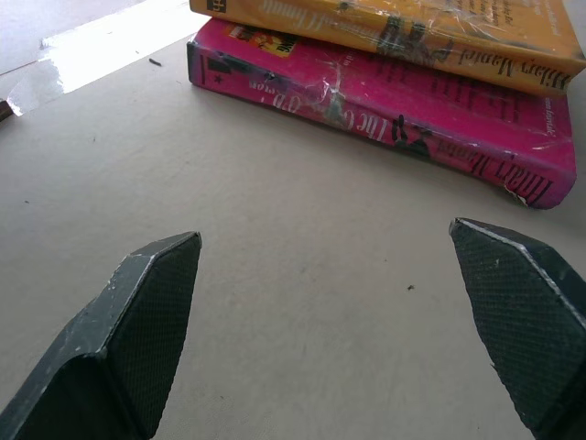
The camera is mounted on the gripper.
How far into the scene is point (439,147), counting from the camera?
19.0 cm
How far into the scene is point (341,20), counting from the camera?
19.4 cm
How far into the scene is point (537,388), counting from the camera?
6.7 cm
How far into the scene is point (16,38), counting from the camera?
23.8 cm
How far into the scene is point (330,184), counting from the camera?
18.7 cm
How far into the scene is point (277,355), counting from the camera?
13.4 cm
